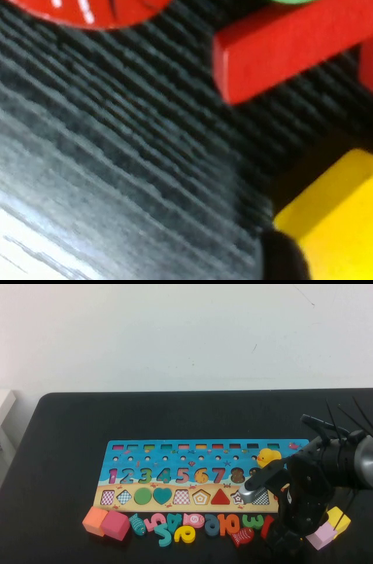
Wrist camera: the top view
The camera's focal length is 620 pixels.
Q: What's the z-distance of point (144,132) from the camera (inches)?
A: Around 4.6 in.
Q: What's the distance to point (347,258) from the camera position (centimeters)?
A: Maybe 11.4 cm.
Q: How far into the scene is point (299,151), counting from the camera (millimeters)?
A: The depth is 123 mm.
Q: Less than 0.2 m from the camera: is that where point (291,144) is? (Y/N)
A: Y
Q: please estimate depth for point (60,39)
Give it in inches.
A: 4.3 in.
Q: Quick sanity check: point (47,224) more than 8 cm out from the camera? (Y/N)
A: Y
